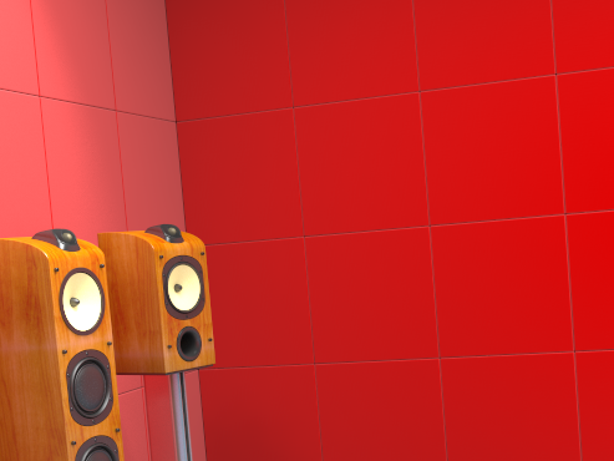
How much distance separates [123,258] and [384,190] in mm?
1377

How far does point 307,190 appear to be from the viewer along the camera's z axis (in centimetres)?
431

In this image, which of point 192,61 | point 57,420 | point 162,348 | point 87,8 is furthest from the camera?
point 192,61

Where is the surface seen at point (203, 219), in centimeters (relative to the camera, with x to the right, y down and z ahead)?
(-41, -4, 445)

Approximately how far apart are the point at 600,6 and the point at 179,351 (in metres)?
1.99

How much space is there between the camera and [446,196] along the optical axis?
13.6ft

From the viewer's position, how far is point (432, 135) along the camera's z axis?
4.15 m

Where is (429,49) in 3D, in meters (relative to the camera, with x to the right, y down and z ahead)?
(0.45, -0.67, 4.15)

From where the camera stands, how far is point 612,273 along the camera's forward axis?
3947 mm

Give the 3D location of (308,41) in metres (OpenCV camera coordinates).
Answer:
(0.01, -0.72, 4.30)

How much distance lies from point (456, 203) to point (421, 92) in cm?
43

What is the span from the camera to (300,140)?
4.31 m

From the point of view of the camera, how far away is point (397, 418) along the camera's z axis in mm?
4201

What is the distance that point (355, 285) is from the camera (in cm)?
425

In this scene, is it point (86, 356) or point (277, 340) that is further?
point (277, 340)

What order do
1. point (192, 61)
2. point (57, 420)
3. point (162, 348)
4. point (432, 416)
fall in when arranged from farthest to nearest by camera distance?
point (192, 61), point (432, 416), point (162, 348), point (57, 420)

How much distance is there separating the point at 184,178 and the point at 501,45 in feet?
4.40

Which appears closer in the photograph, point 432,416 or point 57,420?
point 57,420

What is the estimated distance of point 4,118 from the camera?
334 centimetres

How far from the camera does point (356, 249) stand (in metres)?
4.25

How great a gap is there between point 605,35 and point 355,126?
96cm

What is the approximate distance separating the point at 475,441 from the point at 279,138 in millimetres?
1386

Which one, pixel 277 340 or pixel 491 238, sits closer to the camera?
pixel 491 238
